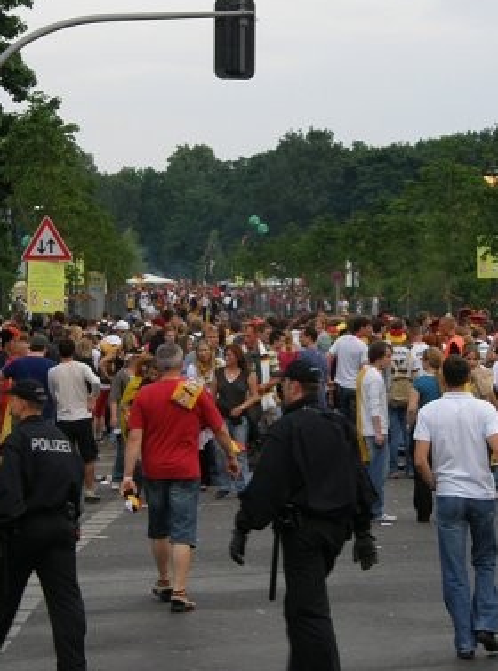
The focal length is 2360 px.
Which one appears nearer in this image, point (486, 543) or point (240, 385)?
point (486, 543)

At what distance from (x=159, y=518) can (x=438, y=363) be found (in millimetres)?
7546

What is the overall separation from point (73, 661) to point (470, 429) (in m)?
2.83

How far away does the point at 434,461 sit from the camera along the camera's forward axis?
44.0ft

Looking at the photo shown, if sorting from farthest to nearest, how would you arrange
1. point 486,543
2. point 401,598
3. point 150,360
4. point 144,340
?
1. point 144,340
2. point 150,360
3. point 401,598
4. point 486,543

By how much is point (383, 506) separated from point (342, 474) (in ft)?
35.3

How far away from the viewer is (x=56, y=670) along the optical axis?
12.6 meters

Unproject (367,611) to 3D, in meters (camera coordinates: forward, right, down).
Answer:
(15.07, 0.76, 1.76)

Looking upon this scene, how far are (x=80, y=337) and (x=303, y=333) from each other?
2.93 meters

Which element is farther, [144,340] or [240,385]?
[144,340]

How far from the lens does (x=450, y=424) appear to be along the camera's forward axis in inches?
526

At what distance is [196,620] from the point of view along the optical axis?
1469cm

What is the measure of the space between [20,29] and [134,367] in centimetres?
3978

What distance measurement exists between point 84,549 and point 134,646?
6009mm

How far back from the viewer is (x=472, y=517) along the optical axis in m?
13.3

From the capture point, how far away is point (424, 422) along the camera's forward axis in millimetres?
13478

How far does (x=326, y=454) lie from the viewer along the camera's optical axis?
11537 mm

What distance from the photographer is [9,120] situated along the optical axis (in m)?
62.0

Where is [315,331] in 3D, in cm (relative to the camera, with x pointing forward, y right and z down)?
(3268, 92, -5)

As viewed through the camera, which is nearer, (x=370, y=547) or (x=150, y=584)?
(x=370, y=547)

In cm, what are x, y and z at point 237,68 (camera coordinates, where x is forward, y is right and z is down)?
(2727, -13, -308)

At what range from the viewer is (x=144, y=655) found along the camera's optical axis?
13102 millimetres

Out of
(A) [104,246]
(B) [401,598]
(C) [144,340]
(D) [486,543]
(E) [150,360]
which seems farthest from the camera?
(A) [104,246]
